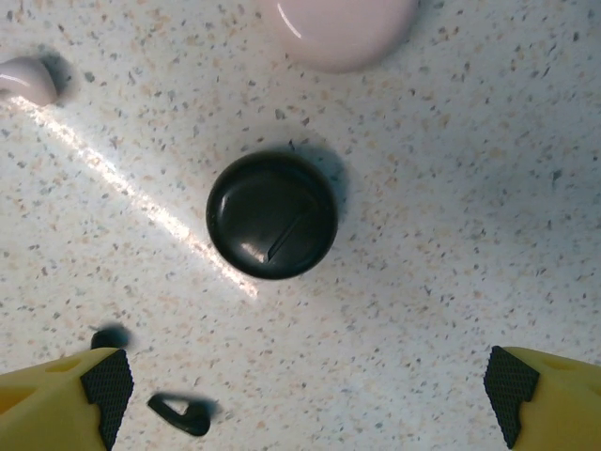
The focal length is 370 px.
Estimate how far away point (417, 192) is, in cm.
14.6
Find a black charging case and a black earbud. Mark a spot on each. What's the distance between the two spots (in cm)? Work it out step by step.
Black charging case: at (273, 228), depth ~ 13.3 cm
Black earbud: at (178, 414), depth ~ 17.8 cm
Offset across the image ~ 10.4 cm
Depth offset = 17.8 - 13.3 = 4.5 cm
Distance = sqrt(offset across the image**2 + depth offset**2) = sqrt(10.4**2 + 4.5**2) = 11.3 cm
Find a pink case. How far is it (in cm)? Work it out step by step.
Position in the image: (338, 28)
Opposite edges: (277, 36), (405, 36)
Span in pixels = 405 - 277 = 128 px
True span ~ 4.0 cm
Depth = focal length * true span / span in pixels = 370 * 4.0 / 128 = 11.6 cm
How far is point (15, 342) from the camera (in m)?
0.174
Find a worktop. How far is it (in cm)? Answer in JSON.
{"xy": [451, 189], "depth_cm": 14.6}
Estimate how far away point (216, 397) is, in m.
0.183
